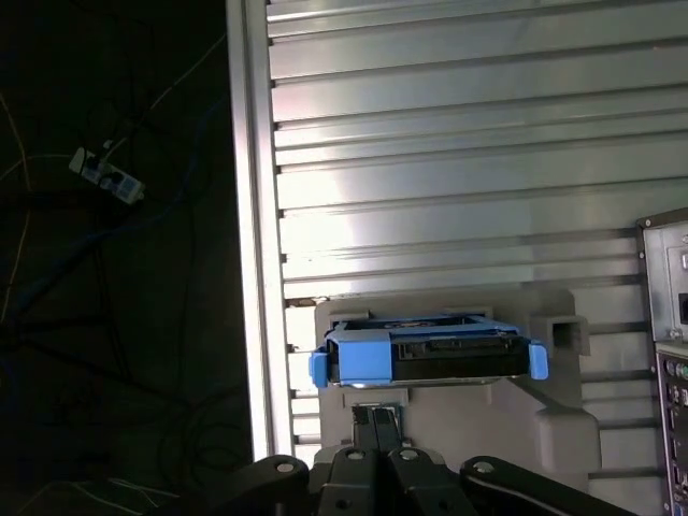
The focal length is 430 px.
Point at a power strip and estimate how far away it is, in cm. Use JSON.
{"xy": [106, 178], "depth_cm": 124.1}
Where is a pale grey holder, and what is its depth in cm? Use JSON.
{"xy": [558, 430], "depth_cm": 21.5}
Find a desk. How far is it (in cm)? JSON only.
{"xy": [452, 161], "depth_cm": 37.0}
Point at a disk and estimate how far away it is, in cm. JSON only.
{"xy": [430, 360], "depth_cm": 21.2}
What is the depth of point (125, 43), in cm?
127.9
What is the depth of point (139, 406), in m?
1.231
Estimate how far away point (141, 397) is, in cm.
123.1
